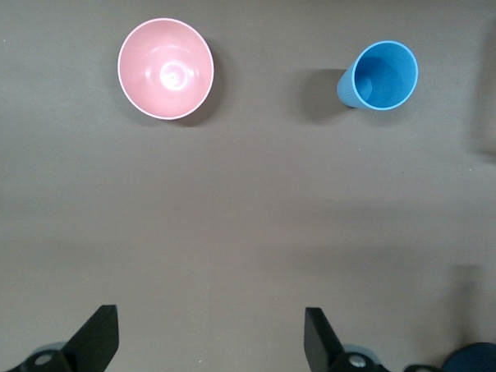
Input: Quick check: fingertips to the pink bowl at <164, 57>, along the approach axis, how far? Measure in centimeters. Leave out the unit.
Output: 34.1
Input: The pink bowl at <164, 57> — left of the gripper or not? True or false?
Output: True
